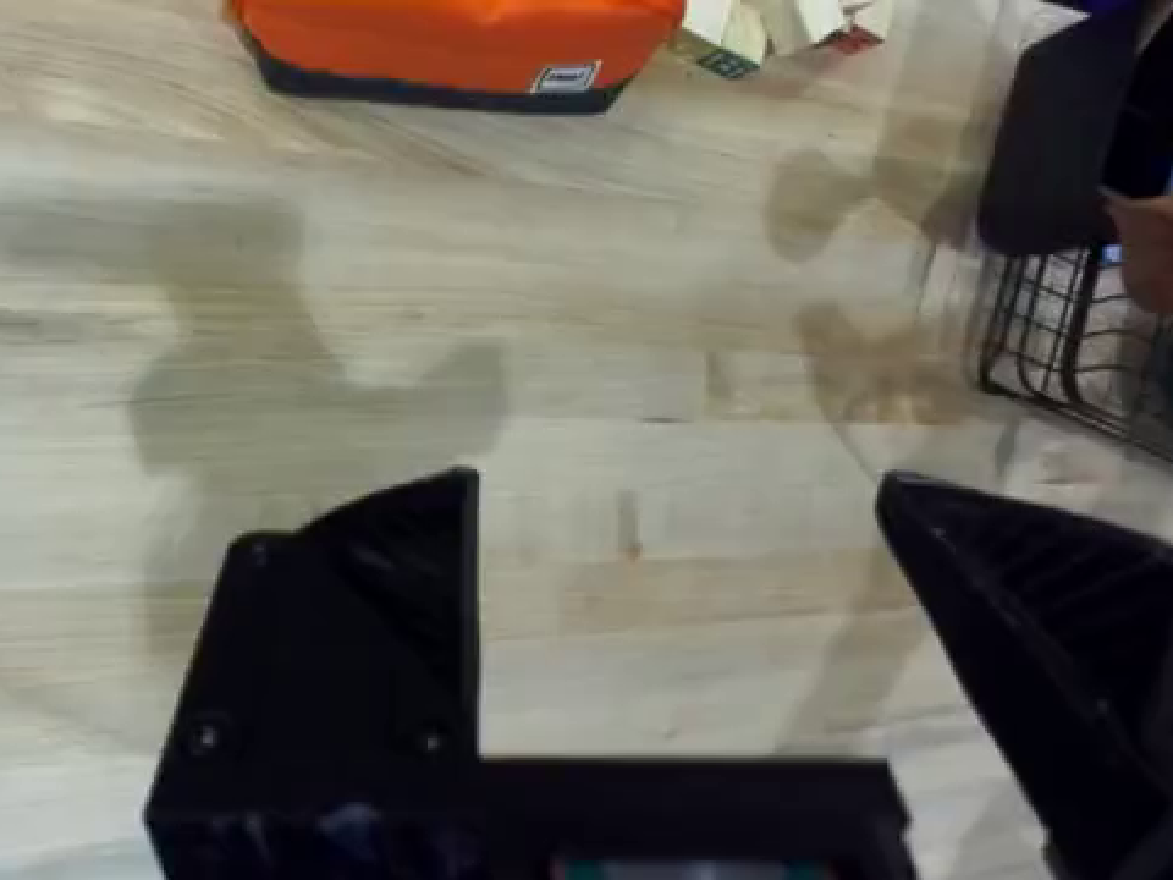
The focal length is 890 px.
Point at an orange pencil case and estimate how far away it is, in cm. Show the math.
Location: (531, 57)
Opposite edges: (255, 56), (648, 56)
Span in pixels = 648 - 255 = 393 px
Physical span ≈ 20.8 cm
Distance = focal length * physical span / span in pixels = 890 * 20.8 / 393 = 47.1 cm
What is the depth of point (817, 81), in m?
0.597
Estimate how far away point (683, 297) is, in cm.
57.1
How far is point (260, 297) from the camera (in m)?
0.474
